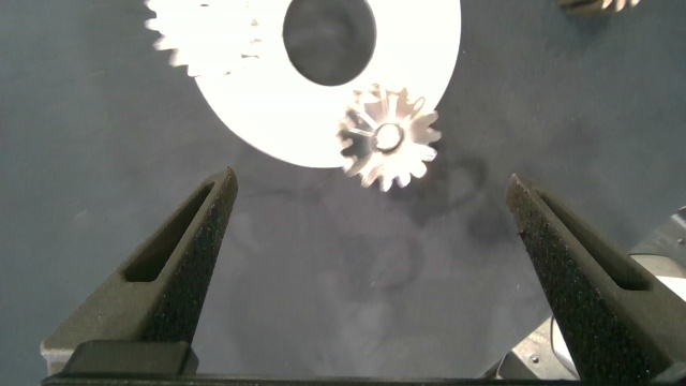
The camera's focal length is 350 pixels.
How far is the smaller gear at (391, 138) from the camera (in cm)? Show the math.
Actual span ≈ 4.7 cm
Edges: (340, 127), (435, 149)
Span in the image = sqrt((435 - 340)^2 + (149 - 127)^2) = 98 px
Depth = focal length * actual span / span in the image = 350 * 4.7 / 98 = 16.8 cm
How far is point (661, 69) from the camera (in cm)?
21.4
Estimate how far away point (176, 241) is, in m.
0.091
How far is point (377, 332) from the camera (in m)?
0.254
